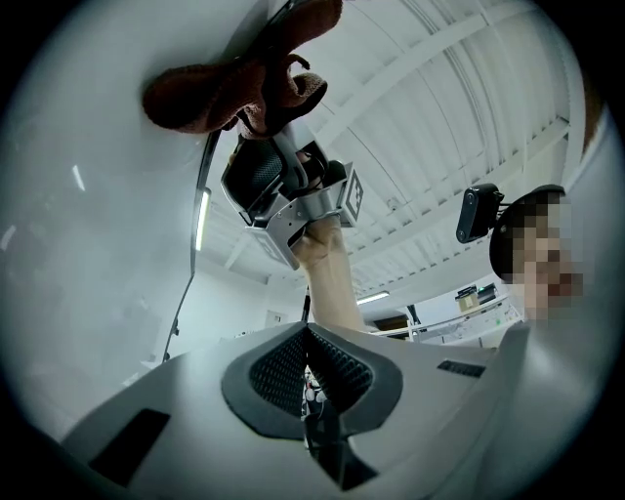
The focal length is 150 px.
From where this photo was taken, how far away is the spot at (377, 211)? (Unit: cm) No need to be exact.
159 cm
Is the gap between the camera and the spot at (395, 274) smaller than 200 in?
yes
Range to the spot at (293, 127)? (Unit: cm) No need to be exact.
13 cm
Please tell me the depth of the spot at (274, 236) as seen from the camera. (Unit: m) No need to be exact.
0.16 m
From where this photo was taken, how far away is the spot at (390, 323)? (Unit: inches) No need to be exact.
193 in
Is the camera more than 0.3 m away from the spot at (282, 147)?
no
